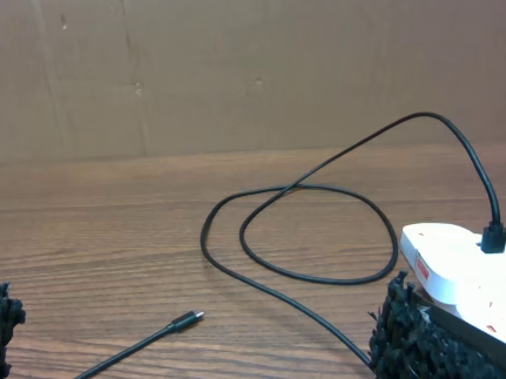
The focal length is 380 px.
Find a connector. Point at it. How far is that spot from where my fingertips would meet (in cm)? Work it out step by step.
Where the fingertips would meet: pixel (196, 306), depth ≈ 9.5 cm
Connector: pixel (494, 232), depth ≈ 28.0 cm
Forward = object depth - fingertip depth = 28.0 - 9.5 = 18.5 cm
Right of the fingertips ≈ 22.2 cm
Down from the fingertips ≈ 1.5 cm
Total distance = sqrt(forward^2 + right^2 + down^2) = sqrt(18.5^2 + 22.2^2 + 1.5^2) = 28.9 cm
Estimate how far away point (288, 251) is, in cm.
39.8
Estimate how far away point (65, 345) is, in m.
0.32
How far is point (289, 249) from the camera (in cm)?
40.0
